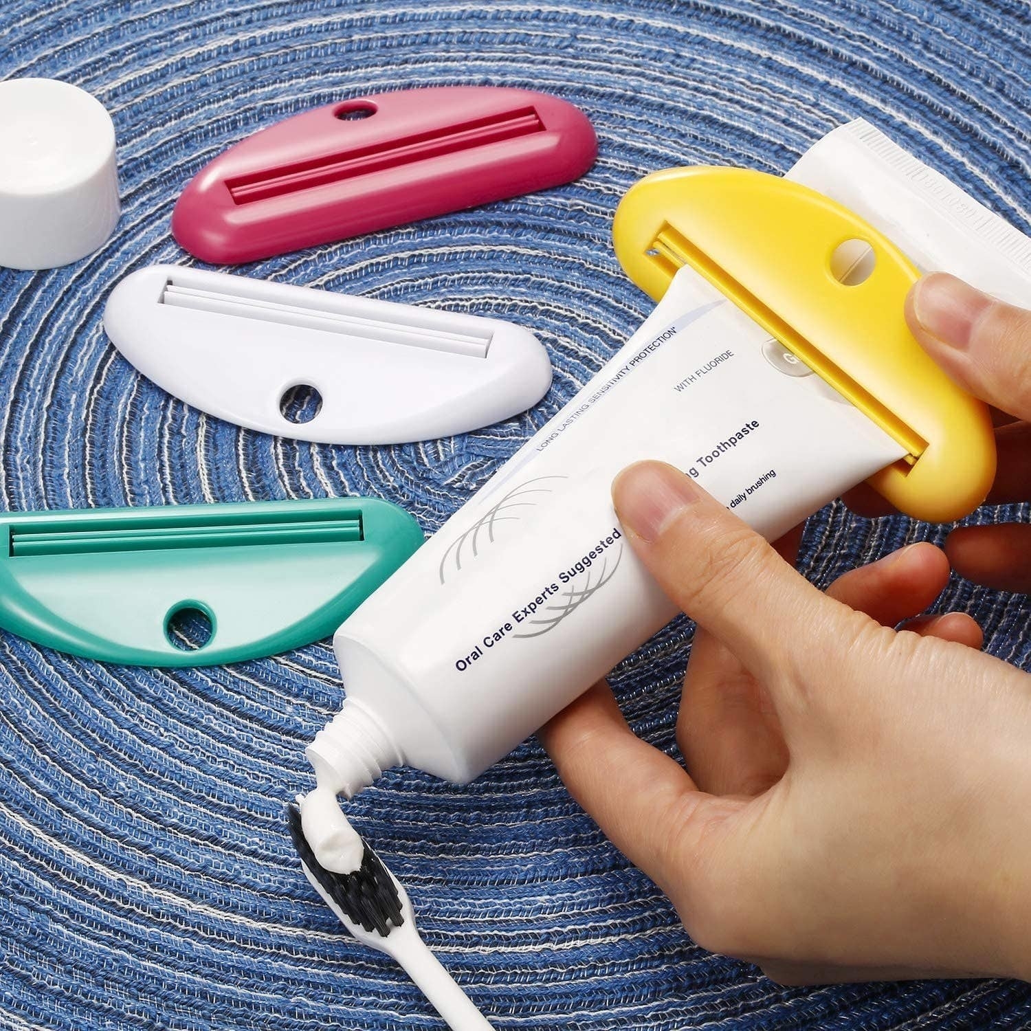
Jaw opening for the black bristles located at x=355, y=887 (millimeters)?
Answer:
Approximately 12 mm.
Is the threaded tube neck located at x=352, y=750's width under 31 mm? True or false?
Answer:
True.
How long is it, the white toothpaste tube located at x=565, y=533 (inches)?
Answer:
Approximately 6.4 in.
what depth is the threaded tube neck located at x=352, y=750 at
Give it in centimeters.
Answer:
Approximately 36.2 cm.
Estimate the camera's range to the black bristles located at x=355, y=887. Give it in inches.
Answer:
Approximately 14.4 in.
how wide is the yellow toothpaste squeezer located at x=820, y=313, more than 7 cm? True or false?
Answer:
False.
